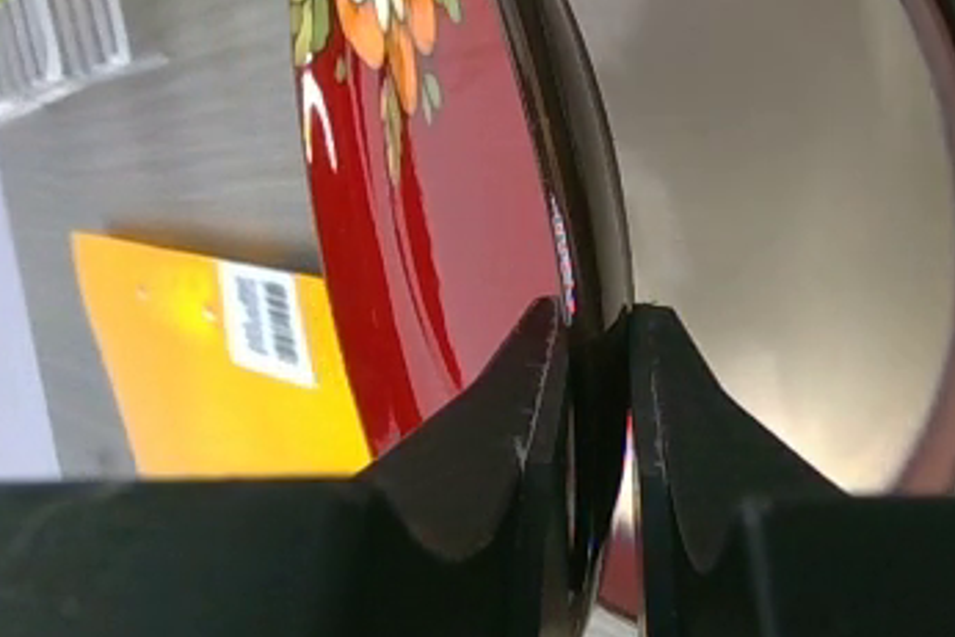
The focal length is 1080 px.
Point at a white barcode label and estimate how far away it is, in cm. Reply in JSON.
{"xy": [263, 312], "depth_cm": 39.9}
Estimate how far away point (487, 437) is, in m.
0.093
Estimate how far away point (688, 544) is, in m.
0.067
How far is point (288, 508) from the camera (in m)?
0.036
